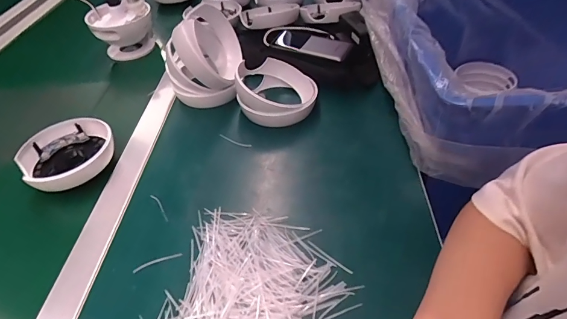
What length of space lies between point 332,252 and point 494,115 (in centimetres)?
21.0

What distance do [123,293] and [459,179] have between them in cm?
38.1

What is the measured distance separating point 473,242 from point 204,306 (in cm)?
24.0

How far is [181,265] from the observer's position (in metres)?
0.372

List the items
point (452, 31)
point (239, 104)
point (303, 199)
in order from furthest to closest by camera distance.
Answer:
point (452, 31), point (239, 104), point (303, 199)

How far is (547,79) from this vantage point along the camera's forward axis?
0.792 m

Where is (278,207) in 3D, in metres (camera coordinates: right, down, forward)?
(-0.005, 0.055, 0.417)

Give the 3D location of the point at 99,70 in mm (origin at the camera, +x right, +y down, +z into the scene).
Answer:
(-365, -177, 717)

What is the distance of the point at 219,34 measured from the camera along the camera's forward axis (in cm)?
58.4

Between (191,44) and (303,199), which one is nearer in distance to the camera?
(303,199)

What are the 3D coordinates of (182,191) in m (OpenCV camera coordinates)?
(-0.124, 0.039, 0.448)

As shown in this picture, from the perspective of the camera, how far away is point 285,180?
0.449 m

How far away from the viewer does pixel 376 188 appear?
1.441 feet

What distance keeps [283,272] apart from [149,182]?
0.210m

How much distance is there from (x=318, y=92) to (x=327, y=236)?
0.240m

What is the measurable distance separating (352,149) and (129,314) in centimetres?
32.0

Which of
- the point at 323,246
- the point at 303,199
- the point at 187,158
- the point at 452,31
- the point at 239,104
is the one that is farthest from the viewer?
the point at 452,31

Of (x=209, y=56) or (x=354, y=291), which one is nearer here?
(x=354, y=291)

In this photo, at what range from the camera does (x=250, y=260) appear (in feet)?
1.201

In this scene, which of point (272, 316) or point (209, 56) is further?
point (209, 56)

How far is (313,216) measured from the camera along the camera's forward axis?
0.404m

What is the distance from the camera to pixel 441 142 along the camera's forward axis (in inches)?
16.06

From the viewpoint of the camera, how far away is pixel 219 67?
595mm
